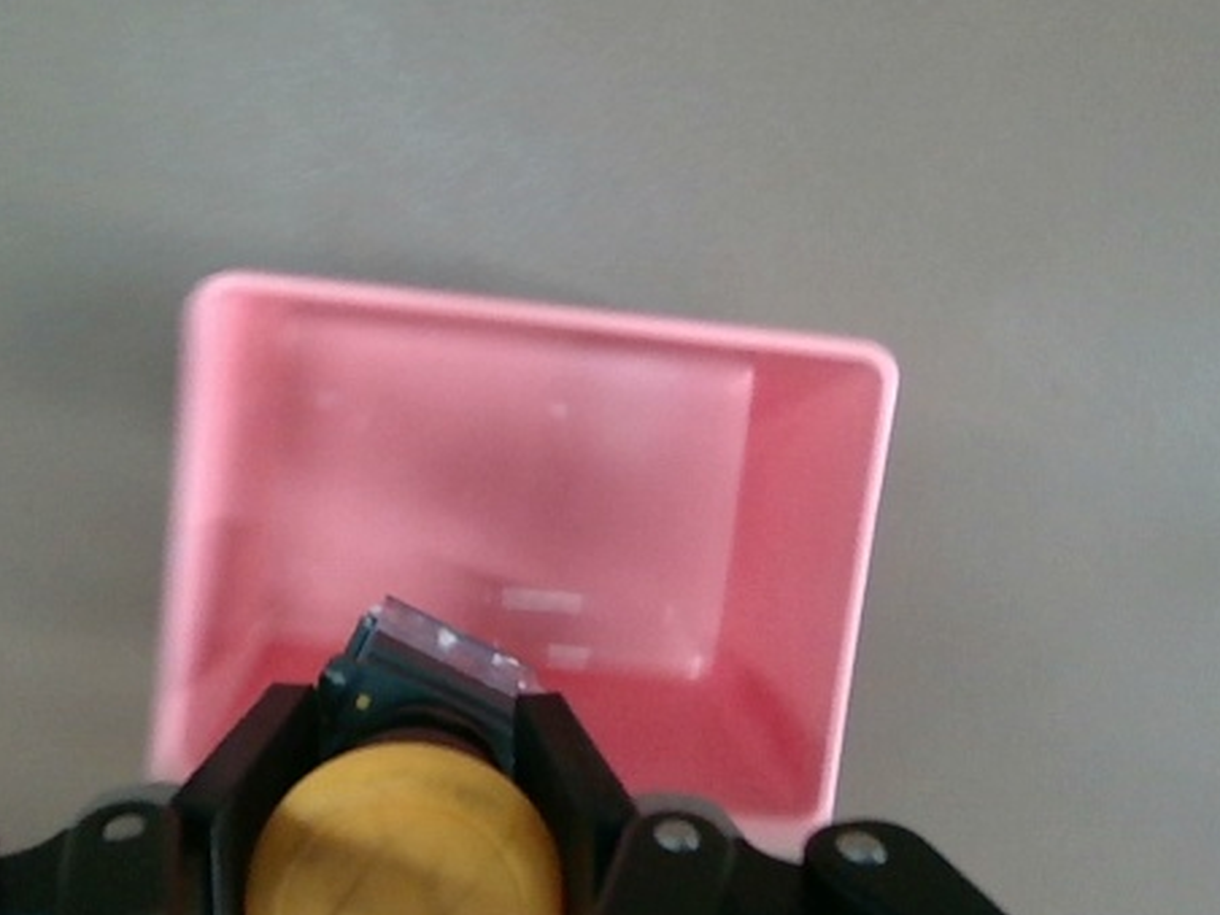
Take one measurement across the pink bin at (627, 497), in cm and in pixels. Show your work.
True size ≈ 14.4 cm
Edges: (171, 519), (860, 600)
Size in pixels = √((860 - 171)² + (600 - 519)²) = 694 px
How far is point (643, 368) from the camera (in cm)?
28.0
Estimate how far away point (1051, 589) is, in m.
0.29
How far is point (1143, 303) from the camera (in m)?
0.29
